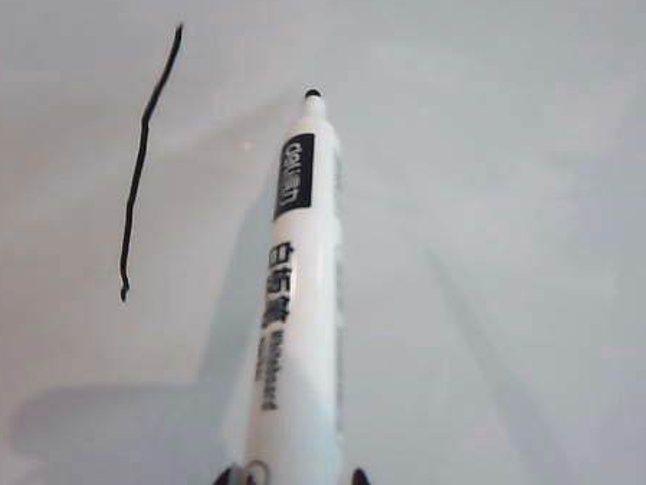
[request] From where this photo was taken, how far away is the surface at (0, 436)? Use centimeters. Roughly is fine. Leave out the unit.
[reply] 34
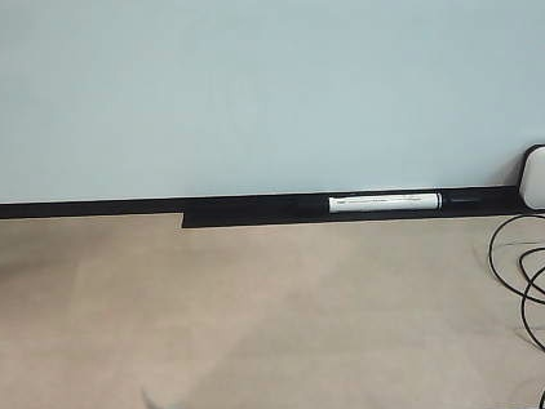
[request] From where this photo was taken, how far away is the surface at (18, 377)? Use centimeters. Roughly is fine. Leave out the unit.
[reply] 128
